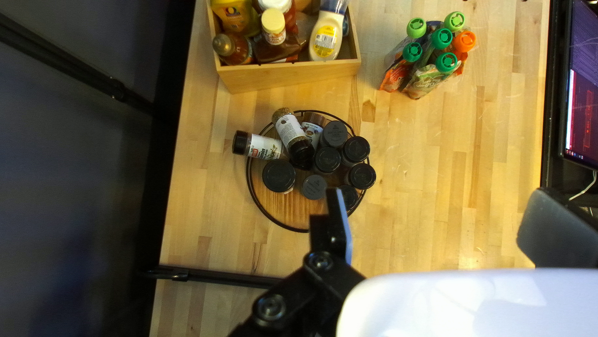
**Depth of point <124, 97> from the viewer?
[a] 447 millimetres
[b] 742 millimetres
[c] 162 millimetres
[d] 269 millimetres**
b

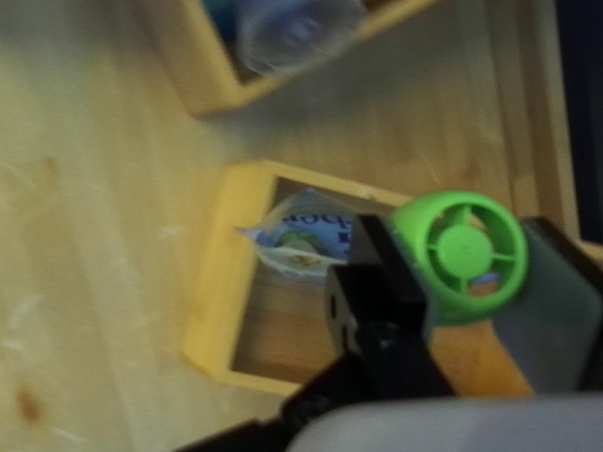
**Depth of point <451, 180> from the viewer?
[a] 501 millimetres
[b] 1121 millimetres
[c] 1678 millimetres
[d] 750 millimetres**
a

